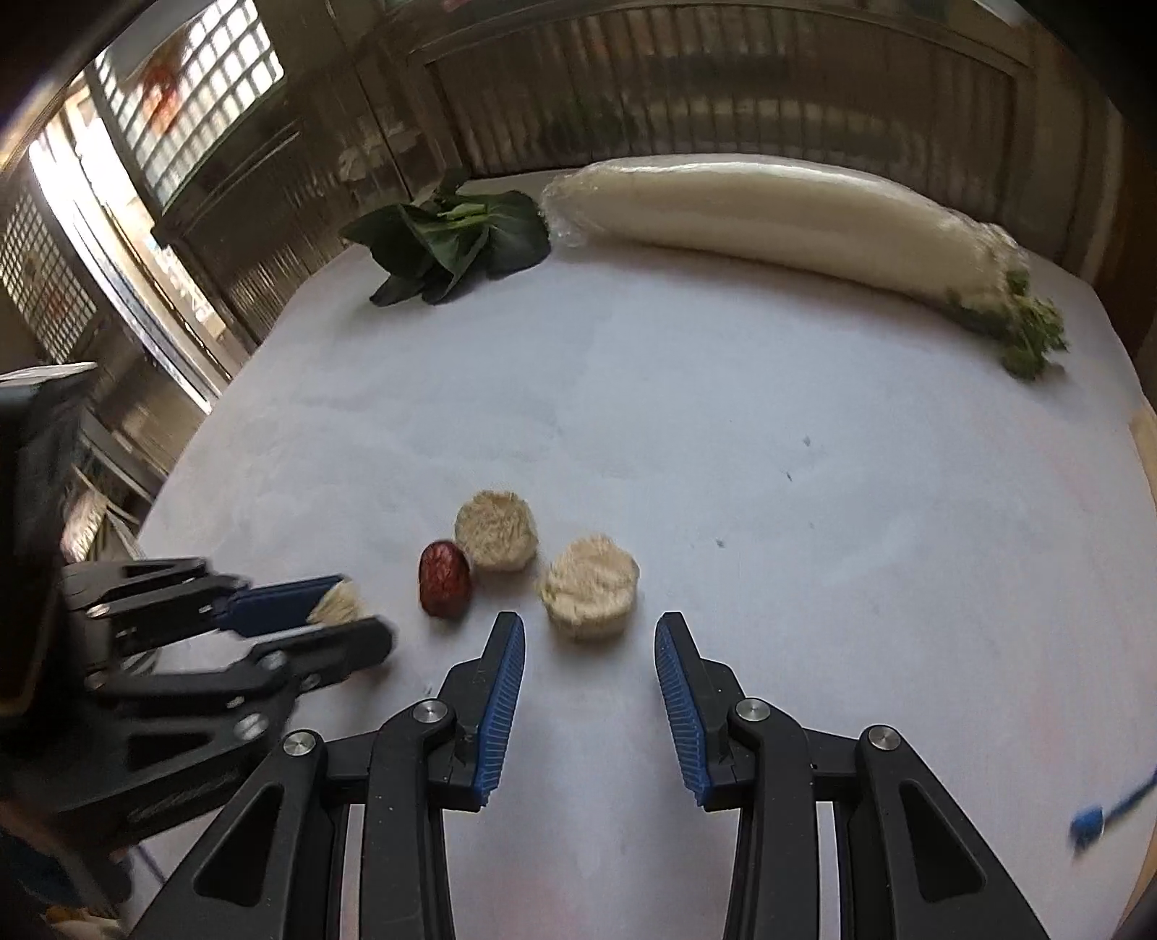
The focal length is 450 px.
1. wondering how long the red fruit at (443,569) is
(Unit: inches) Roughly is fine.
1 inch.
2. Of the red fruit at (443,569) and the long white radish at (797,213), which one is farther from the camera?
The long white radish.
